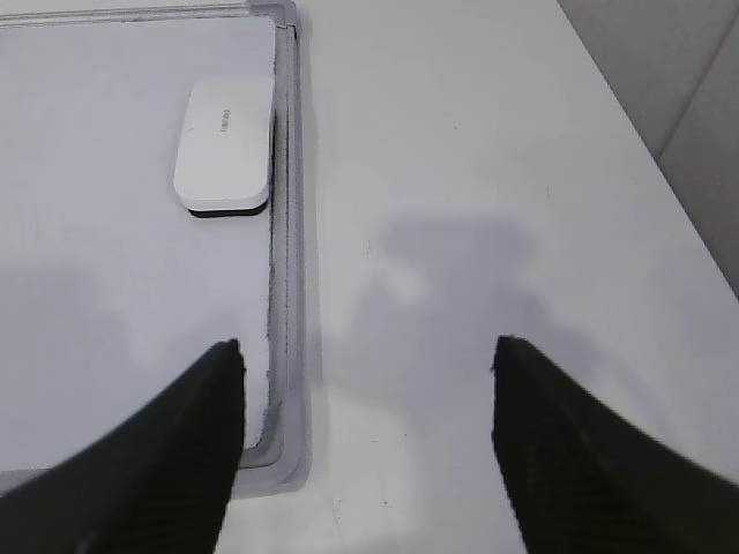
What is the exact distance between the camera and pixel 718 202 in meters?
0.450

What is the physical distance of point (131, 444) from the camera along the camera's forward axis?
0.260ft

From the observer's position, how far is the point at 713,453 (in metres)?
0.298

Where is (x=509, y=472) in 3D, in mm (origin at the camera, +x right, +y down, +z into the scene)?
(27, 42, 110)

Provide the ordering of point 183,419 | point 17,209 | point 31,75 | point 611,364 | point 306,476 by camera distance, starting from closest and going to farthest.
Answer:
1. point 183,419
2. point 306,476
3. point 611,364
4. point 17,209
5. point 31,75

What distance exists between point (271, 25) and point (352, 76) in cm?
10.2

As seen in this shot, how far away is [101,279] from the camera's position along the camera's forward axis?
350 mm

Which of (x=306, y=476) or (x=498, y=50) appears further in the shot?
(x=498, y=50)

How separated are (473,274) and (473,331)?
0.139ft

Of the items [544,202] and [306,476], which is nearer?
[306,476]

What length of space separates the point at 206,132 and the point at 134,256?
9.8 cm

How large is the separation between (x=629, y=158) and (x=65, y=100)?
0.442 meters

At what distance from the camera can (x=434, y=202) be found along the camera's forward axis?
1.310 feet

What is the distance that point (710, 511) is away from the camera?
0.209 feet

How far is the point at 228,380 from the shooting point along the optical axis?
0.345 ft

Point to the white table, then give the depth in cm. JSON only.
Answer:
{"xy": [485, 173], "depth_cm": 41.8}

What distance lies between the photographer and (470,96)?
47.2 centimetres

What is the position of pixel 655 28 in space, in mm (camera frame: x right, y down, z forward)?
(242, -195, 488)
